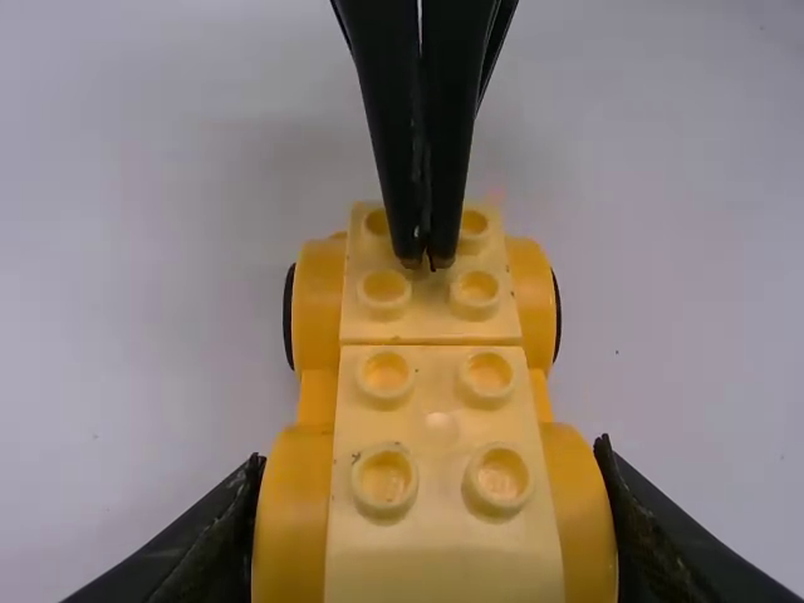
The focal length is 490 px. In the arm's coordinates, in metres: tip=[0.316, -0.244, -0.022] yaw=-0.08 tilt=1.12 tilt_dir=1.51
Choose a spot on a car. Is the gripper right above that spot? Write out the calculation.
Car: at (439, 416)
Going straight down, the gripper lands at: (415, 484)
Error right in the image ≈ 0.005 m
Error up in the image ≈ 0.002 m
Image right, in the arm's axes = (cos(yaw), sin(yaw)) = (cos(-0.08), sin(-0.08)) = (0.997, -0.080)
Image up, in the arm's axes = (-sin(yaw), cos(yaw)) = (0.080, 0.997)
Move = error right × image right + error up × image up = 0.005 × (0.997, -0.080) + 0.002 × (0.080, 0.997) = (0.005, 0.002) m
Goal = tip + move = (0.316, -0.244) + (0.005, 0.002) = (0.321, -0.242) m
Length of the move = √(0.005² + 0.002²) = 0.005 m
Lined up (within 0.02 m)? 0.005 < 0.02, so yes
